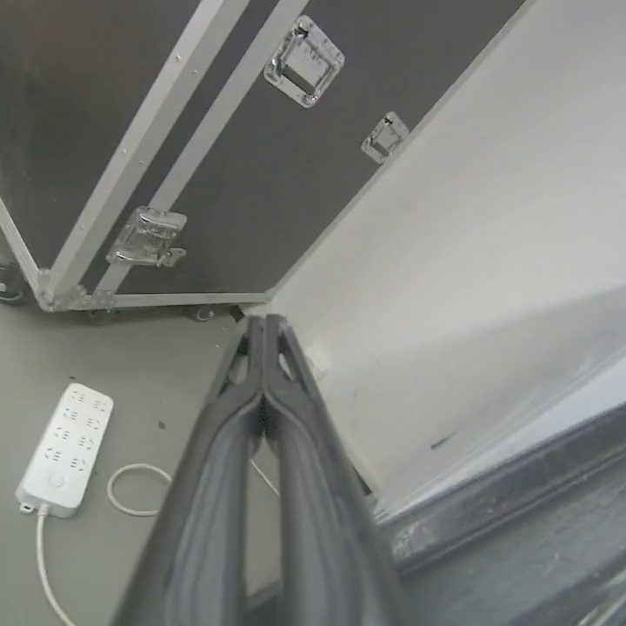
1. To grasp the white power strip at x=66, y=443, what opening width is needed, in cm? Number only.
9.8
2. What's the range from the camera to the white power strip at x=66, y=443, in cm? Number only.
73.5
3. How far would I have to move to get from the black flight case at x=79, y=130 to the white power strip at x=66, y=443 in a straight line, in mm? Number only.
556
